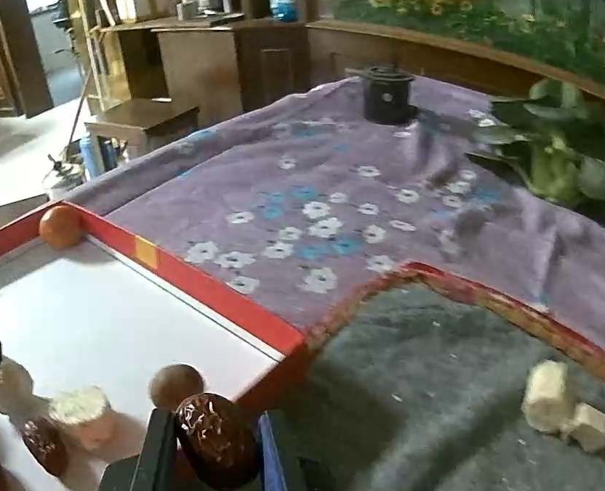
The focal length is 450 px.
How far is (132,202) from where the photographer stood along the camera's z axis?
1.280ft

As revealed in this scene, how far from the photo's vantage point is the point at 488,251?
0.331 m

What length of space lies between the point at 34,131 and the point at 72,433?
11.000ft

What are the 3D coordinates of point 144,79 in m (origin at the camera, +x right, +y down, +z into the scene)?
(-0.744, -0.855, 2.039)

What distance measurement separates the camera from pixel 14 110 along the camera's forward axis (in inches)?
124.80

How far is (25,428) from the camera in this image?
16.4 centimetres

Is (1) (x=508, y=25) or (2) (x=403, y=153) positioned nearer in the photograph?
(2) (x=403, y=153)

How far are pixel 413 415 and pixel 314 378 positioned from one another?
56 mm

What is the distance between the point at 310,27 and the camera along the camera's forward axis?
4.630ft

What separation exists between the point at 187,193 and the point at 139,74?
1932mm

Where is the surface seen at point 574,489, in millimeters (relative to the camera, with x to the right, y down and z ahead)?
(146, 112, 172)

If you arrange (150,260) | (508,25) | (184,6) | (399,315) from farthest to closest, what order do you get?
(184,6)
(508,25)
(150,260)
(399,315)

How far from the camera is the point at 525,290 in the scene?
11.57 inches

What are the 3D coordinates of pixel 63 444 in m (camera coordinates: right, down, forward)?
(-0.108, 0.091, 0.170)

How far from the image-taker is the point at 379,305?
26.8cm

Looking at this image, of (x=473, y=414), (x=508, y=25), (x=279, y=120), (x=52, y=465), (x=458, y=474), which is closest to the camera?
(x=52, y=465)

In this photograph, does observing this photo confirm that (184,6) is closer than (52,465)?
No

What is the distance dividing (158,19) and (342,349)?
77.06 inches

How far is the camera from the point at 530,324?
25.2cm

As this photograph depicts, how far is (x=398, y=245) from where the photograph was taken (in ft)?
1.088

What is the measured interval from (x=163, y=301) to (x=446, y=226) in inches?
8.84

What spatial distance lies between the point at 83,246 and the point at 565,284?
1.228 feet
